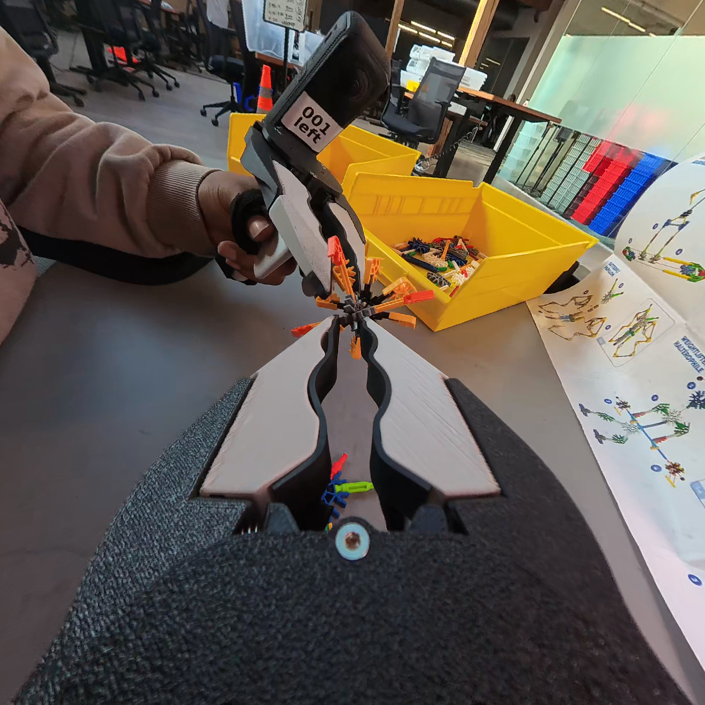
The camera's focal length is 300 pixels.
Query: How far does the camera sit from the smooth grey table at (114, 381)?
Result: 211 mm
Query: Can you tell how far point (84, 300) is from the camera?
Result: 257 mm
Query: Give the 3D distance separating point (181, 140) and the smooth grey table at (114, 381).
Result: 3525 mm
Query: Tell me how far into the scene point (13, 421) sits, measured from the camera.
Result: 178 mm
